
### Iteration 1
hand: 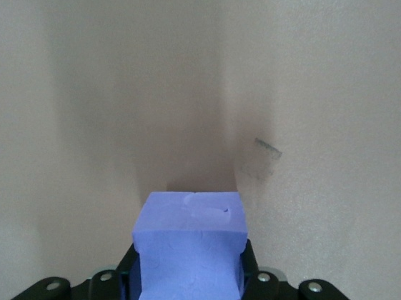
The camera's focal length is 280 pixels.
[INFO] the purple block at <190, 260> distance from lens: 13.4 cm
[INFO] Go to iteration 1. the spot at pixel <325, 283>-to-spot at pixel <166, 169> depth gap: 8.8 cm

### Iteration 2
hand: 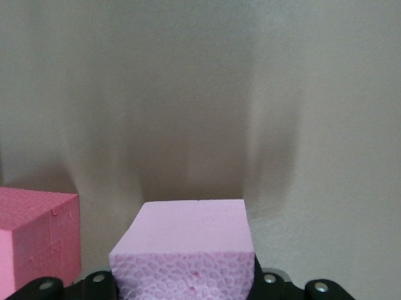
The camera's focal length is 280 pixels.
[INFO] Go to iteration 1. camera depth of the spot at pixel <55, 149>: 20.4 cm
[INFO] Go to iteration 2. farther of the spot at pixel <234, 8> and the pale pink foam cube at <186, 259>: the spot at pixel <234, 8>
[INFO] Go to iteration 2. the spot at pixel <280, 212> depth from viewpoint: 17.5 cm
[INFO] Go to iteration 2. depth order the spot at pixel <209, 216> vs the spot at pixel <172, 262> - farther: the spot at pixel <209, 216>
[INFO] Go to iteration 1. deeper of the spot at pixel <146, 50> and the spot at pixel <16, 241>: the spot at pixel <16, 241>
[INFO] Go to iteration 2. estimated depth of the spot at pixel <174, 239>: 12.2 cm
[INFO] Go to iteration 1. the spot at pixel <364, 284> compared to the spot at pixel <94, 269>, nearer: the spot at pixel <364, 284>
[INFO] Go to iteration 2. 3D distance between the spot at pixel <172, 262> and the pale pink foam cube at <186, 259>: 0.6 cm
